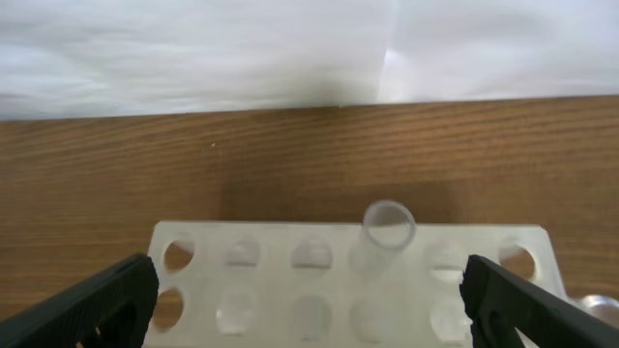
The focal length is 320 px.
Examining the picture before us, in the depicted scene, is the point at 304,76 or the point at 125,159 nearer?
the point at 304,76

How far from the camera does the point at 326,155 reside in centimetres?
27.0

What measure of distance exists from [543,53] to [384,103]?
0.405ft

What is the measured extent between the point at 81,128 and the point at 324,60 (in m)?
0.250

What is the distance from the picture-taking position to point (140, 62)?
0.256m

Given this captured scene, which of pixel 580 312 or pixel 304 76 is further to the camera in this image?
pixel 304 76

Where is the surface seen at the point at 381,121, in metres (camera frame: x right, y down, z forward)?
(0.064, -0.050, 0.282)

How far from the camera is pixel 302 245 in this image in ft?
0.474

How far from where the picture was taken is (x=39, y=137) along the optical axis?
31.1 cm

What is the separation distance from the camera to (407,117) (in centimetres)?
28.1

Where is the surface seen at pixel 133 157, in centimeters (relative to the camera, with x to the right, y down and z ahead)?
(-16.2, -1.9, 28.9)

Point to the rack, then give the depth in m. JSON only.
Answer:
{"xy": [289, 289], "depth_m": 0.138}

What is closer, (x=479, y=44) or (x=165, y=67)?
(x=479, y=44)

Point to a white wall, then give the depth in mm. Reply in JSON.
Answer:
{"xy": [193, 48], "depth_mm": 242}

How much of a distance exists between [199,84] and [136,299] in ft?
0.749

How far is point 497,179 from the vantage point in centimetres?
24.8

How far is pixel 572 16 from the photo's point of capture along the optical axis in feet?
0.693

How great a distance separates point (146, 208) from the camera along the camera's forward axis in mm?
263

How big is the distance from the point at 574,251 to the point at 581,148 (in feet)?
0.298
